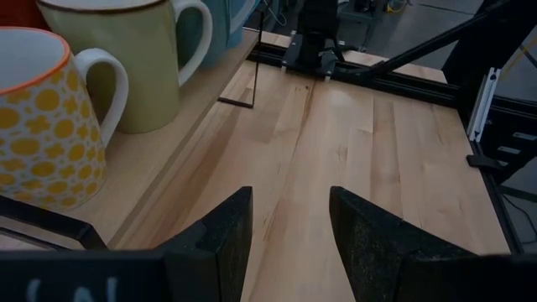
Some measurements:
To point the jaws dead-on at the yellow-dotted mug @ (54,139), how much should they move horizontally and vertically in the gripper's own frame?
Left: 13.7 centimeters, up: 0.9 centimeters

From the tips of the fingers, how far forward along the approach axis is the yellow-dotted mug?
About 5.4 centimeters

